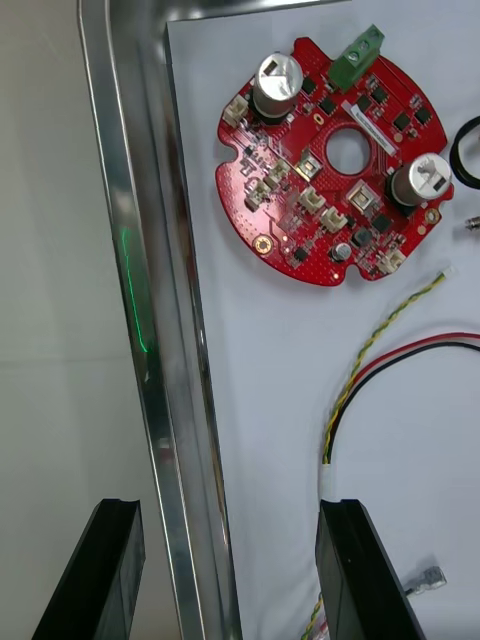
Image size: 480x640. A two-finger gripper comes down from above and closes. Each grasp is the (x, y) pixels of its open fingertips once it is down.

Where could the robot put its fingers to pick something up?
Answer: [[234, 257], [424, 131]]

